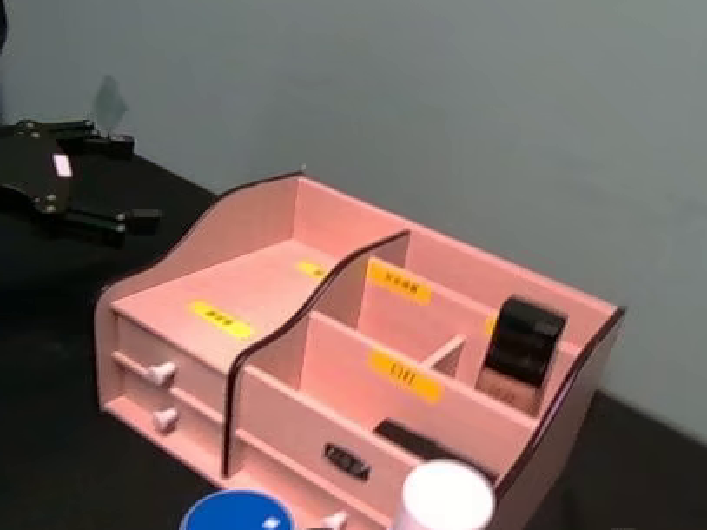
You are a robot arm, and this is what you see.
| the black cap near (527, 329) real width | 1.4 inches |
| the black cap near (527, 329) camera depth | 15.2 inches |
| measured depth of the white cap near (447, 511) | 9.9 inches |
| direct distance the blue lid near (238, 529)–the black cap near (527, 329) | 7.2 inches |
